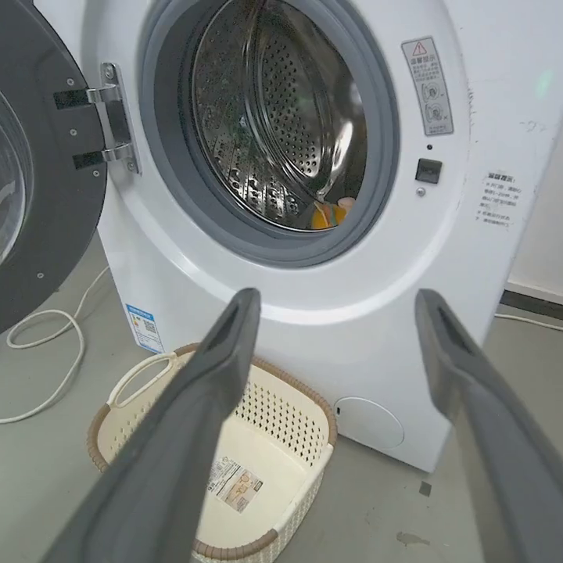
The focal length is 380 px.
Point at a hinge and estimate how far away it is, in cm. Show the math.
Location: (105, 96)
Opposite edges: (100, 67), (118, 160)
Size in the image = √((118 − 100)² + (160 − 67)²) = 95 px
Actual size ≈ 11.5 cm
Distance = focal length × actual size / size in the image = 380 × 11.5 / 95 = 46.0 cm
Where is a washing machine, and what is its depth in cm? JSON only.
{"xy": [296, 143], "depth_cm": 82.7}
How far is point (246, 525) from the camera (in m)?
0.534
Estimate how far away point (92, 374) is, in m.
0.752
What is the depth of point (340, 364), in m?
0.536
